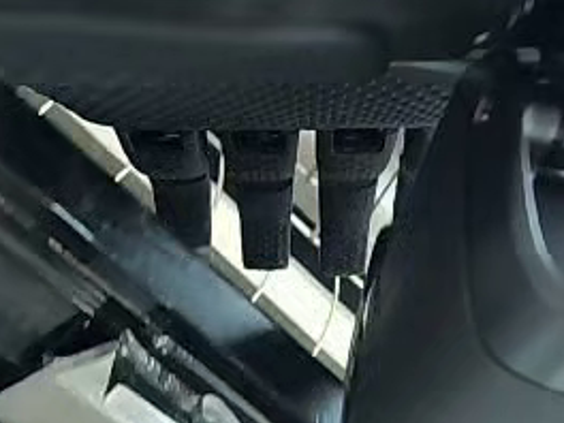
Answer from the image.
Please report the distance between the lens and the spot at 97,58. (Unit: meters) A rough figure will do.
0.06 m from the camera.
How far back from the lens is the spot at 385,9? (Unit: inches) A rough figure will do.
It's about 2 in away.
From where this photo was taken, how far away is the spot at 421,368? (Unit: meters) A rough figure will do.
Around 0.07 m.
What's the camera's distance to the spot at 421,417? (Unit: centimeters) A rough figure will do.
Looks like 7 cm.
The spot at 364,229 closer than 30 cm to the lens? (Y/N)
Y
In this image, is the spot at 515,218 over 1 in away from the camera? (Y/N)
Y
